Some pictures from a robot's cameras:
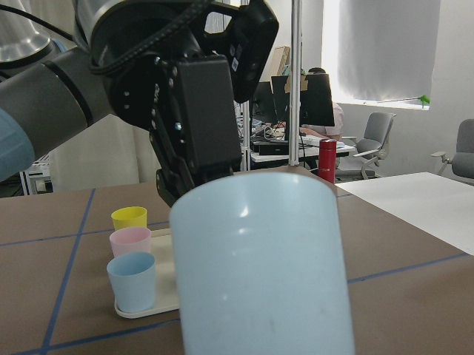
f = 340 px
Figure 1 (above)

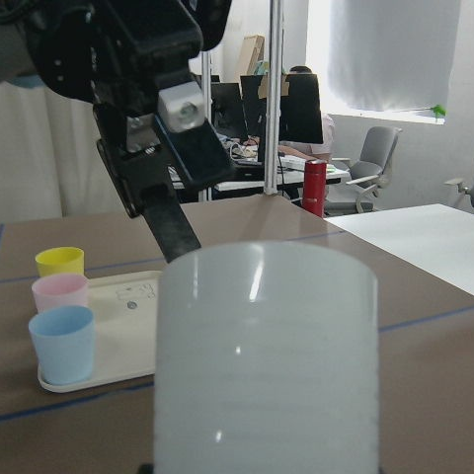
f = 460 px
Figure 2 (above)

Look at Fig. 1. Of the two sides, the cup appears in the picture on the left.
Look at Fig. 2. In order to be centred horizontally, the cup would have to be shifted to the right.
